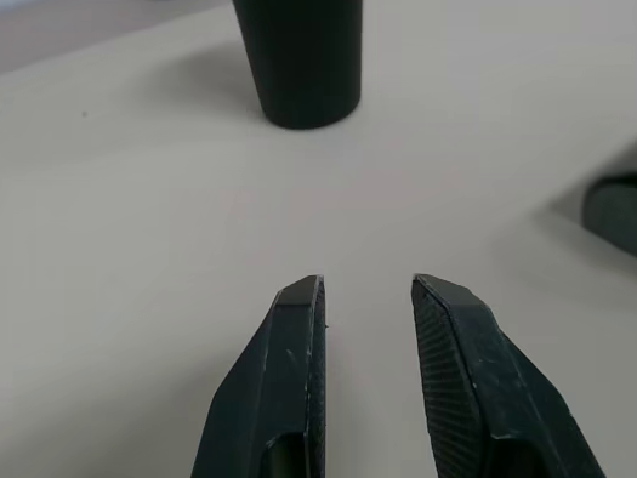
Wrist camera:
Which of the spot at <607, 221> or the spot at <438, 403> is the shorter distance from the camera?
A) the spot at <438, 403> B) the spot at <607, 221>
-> A) the spot at <438, 403>
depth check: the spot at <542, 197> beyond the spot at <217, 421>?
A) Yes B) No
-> A) Yes
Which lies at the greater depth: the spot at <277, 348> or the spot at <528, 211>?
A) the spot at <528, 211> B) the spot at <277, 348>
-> A) the spot at <528, 211>
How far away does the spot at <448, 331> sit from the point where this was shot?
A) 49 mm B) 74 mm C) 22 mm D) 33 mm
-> B) 74 mm
